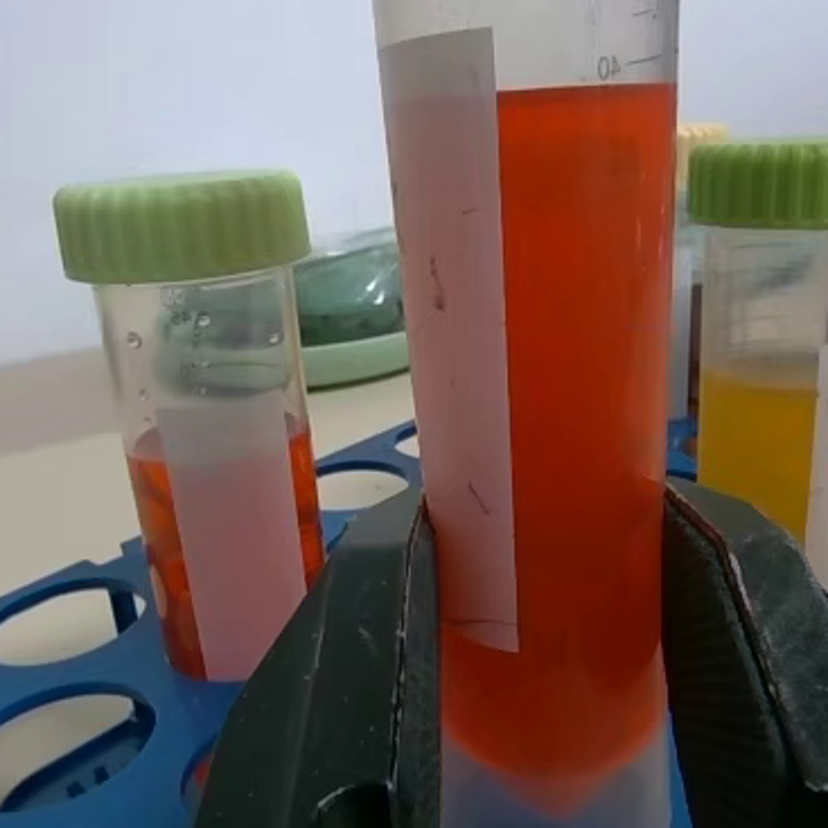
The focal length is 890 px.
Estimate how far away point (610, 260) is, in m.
0.079
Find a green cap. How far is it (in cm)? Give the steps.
Location: (174, 228)
Endpoints: (59, 238), (304, 216)
Apparent size = √((304 - 59)² + (238 - 216)²) = 246 px
Real size ≈ 3.3 cm
Depth = focal length · real size / apparent size = 890 · 3.3 / 246 = 11.9 cm
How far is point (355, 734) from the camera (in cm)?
6.2
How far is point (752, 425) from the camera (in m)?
0.147
